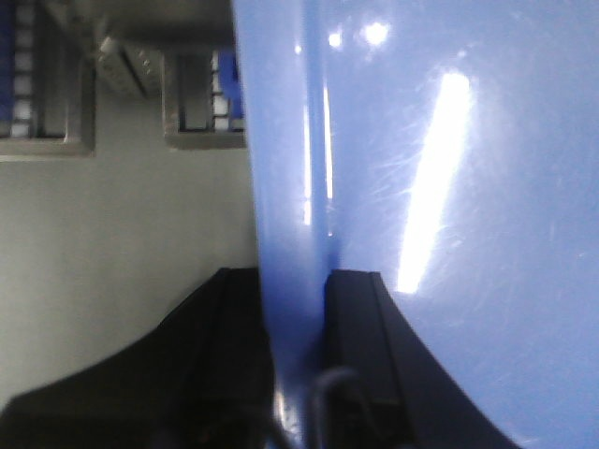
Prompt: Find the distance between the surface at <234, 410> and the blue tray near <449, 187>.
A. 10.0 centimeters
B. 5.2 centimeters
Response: A. 10.0 centimeters

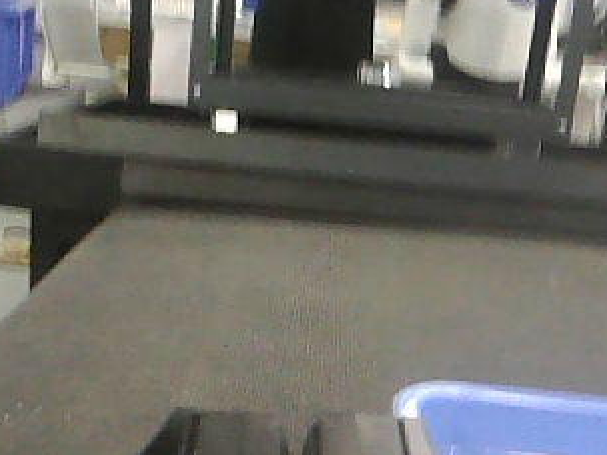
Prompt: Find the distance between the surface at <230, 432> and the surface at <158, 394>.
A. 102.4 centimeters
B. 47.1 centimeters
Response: B. 47.1 centimeters

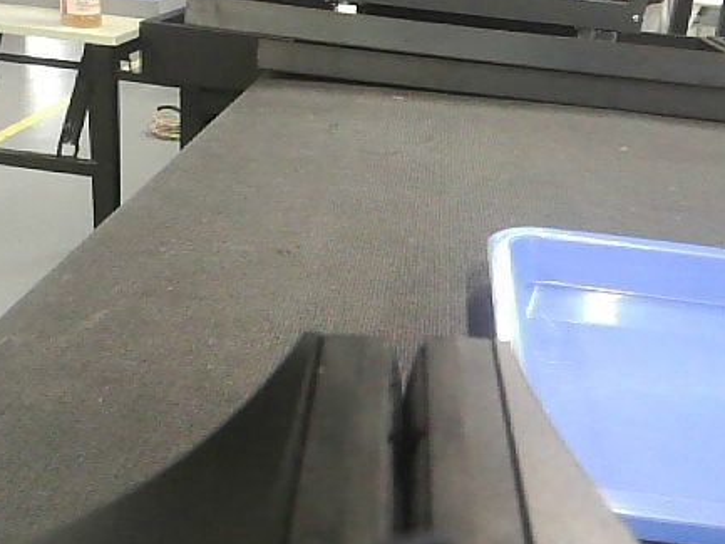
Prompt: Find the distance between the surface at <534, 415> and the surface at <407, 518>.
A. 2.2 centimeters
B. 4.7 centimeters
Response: A. 2.2 centimeters

